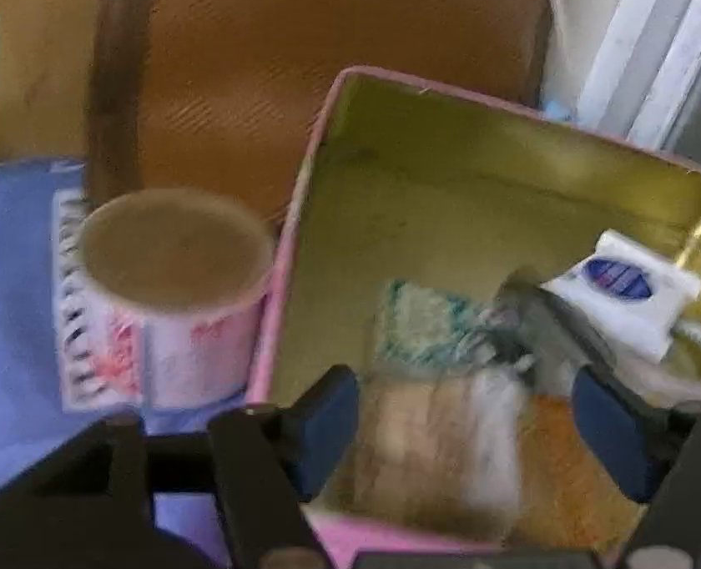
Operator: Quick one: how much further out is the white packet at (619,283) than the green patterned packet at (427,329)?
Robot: 6.3 centimetres
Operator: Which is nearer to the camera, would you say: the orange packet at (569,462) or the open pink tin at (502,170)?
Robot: the orange packet
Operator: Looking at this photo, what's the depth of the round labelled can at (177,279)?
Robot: 22.9 centimetres
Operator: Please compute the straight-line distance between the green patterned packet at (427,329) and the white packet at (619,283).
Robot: 13.7 centimetres
